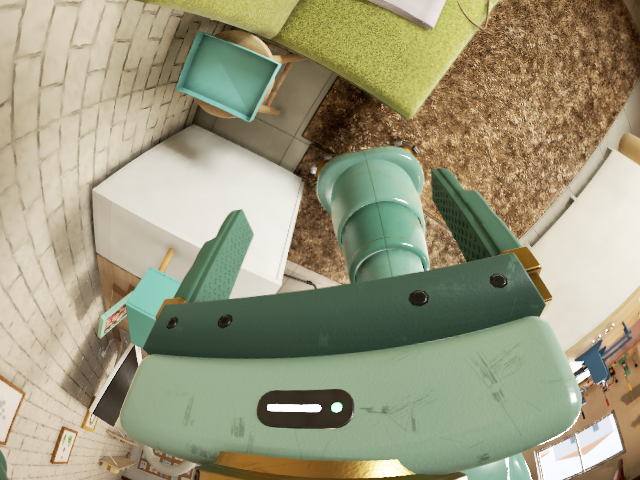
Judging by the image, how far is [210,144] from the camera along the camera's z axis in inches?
44.49

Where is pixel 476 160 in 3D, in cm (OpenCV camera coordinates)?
(83.6, -42.5, 121.3)

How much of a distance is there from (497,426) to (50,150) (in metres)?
0.772

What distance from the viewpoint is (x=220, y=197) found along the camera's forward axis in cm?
90.8

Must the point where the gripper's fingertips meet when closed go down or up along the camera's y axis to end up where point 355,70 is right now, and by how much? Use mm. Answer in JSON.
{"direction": "up", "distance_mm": 515}

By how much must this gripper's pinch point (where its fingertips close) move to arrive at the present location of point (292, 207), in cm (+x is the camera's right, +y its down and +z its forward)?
(-12.5, -11.5, 95.9)

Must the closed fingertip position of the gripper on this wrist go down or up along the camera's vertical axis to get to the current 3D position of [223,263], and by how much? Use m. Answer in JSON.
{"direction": "down", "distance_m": 0.033}

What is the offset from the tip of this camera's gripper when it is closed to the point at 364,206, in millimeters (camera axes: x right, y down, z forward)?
(131, -85, 680)

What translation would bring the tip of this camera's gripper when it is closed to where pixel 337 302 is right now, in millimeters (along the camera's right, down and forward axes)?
(-5, 36, -88)

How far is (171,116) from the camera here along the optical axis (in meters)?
0.946

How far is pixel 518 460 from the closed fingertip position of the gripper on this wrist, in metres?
0.470

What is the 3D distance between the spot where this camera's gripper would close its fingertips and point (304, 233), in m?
1.418

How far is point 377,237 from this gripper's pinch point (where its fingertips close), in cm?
57.5

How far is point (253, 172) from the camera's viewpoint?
1.148 m

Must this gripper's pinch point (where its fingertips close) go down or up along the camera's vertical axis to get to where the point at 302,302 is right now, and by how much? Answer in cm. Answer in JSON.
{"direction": "down", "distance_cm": 3.7}

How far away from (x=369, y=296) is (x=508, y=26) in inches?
60.40

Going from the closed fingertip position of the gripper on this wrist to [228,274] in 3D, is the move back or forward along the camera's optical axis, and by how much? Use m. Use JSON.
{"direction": "back", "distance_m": 0.023}

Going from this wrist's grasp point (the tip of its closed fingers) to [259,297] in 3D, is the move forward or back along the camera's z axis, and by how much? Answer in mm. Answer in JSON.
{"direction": "back", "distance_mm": 79}

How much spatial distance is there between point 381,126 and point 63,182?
4.134ft

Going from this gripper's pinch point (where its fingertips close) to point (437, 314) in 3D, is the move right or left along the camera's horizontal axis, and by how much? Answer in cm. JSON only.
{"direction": "right", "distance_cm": 1.6}
